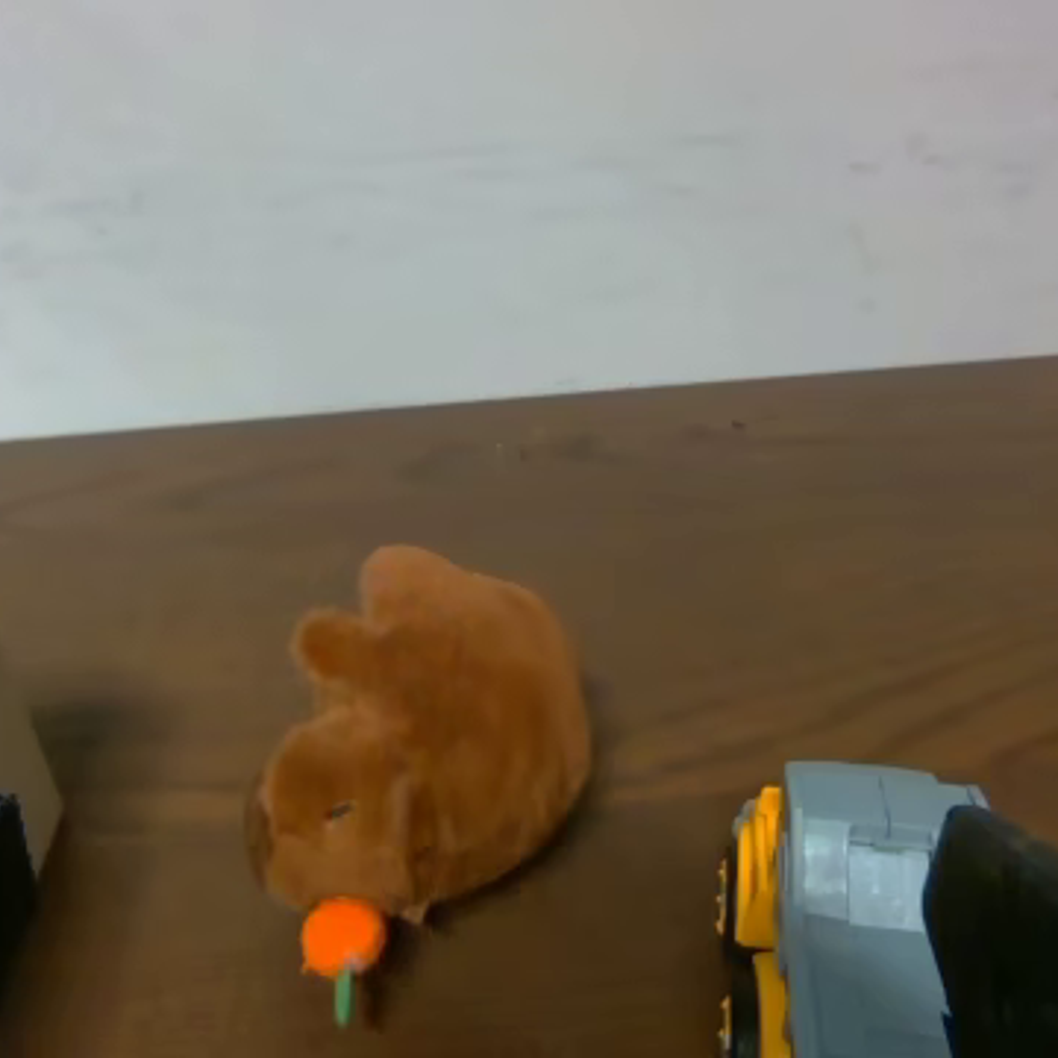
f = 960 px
(1) Does the brown plush toy have a width larger than 3.8 centimeters? (Y/N)
Solution: Y
